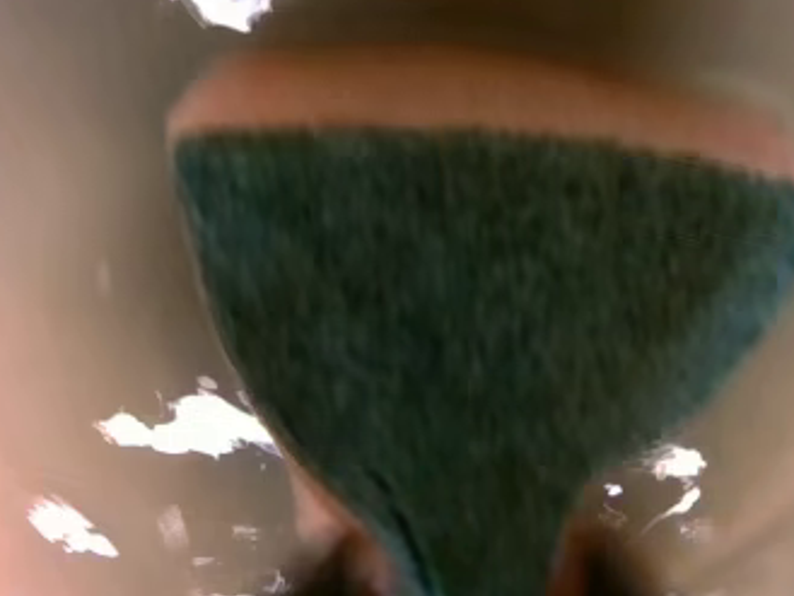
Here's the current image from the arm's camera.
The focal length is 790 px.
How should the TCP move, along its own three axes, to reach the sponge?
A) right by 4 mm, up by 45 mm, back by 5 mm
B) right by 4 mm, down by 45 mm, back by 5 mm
A
